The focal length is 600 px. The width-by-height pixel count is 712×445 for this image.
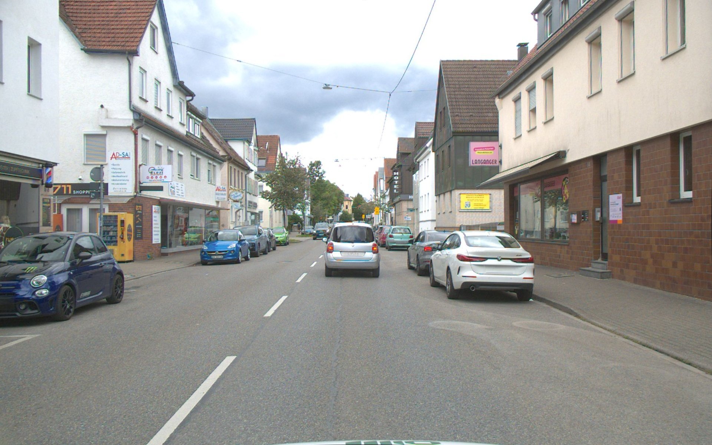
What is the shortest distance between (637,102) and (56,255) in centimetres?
1298

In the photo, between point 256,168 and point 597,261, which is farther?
point 256,168

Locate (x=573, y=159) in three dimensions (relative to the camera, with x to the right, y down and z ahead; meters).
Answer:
(6.23, -1.66, 17.59)

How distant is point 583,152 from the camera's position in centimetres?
1685

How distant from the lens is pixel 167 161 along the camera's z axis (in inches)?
1181

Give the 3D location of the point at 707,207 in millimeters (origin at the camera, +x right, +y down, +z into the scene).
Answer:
(6482, -212, 11226)

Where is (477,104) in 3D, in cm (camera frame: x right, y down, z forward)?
(749, -707, 3887)

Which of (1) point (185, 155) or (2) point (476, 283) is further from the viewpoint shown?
(1) point (185, 155)

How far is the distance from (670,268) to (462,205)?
81.9 feet

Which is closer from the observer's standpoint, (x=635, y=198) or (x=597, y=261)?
(x=635, y=198)

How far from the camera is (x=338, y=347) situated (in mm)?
7618

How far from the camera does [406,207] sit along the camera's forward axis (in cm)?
7329

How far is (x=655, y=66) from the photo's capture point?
12.9 metres

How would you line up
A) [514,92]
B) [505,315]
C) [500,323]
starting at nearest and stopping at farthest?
[500,323]
[505,315]
[514,92]

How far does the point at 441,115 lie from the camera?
140 ft

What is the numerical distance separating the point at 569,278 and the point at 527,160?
7.22 m

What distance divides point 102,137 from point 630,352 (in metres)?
23.6

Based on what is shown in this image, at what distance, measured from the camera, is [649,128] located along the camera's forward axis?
43.2 ft

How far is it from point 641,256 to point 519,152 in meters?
9.98

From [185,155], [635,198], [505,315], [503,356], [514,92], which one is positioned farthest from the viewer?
[185,155]

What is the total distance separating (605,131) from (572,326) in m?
7.57

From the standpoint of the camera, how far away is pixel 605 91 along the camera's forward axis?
15.4m

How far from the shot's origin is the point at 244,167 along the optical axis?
51.3 metres
